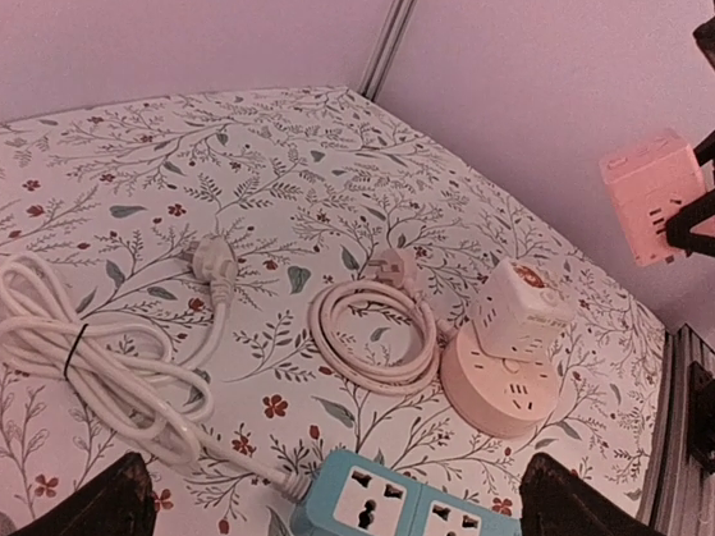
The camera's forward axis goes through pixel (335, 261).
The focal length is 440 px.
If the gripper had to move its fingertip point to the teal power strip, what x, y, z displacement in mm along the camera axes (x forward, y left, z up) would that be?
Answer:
(101, -26, -80)
